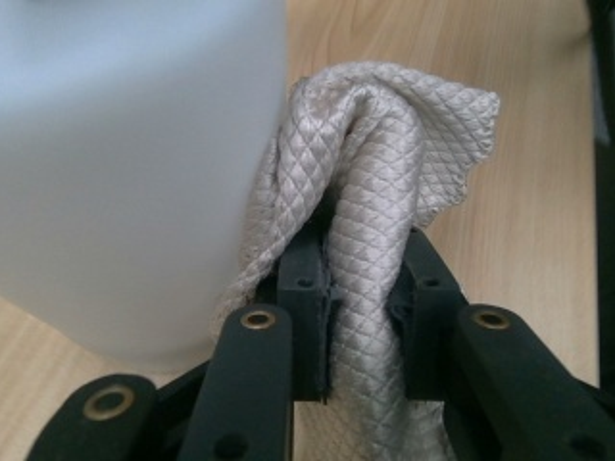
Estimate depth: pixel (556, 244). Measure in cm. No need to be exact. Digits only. 18
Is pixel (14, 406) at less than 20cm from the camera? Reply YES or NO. YES.
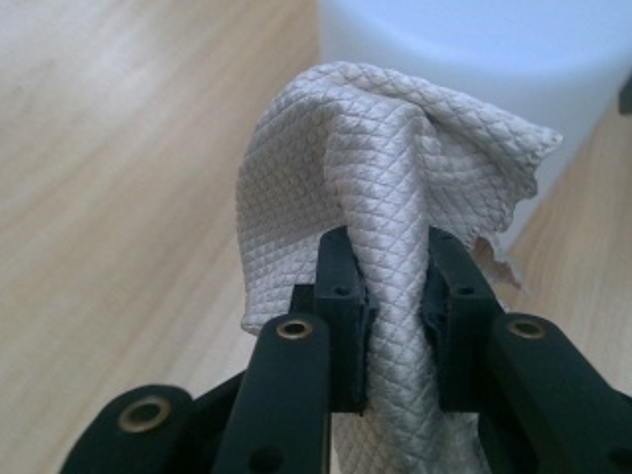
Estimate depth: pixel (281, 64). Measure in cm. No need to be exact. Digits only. 26
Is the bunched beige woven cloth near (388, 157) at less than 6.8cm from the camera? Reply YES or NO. NO.
